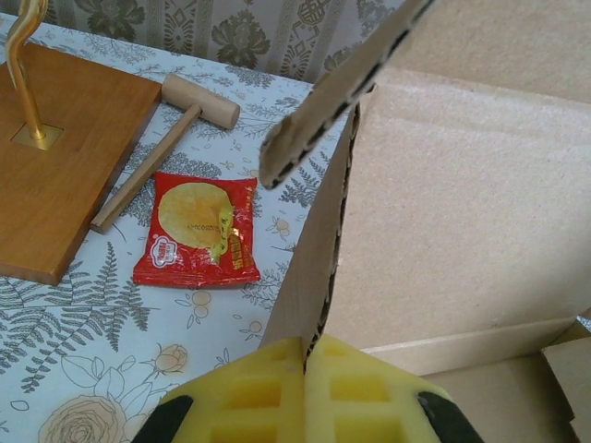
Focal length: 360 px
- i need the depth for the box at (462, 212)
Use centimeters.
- 13 centimeters.
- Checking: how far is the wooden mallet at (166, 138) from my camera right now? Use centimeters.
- 31 centimeters.
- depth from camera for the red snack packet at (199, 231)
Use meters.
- 0.27 meters.
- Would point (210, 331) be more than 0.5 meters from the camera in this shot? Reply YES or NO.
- NO.
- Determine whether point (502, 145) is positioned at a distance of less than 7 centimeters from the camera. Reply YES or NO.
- NO.
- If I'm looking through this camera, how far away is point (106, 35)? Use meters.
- 0.41 meters.
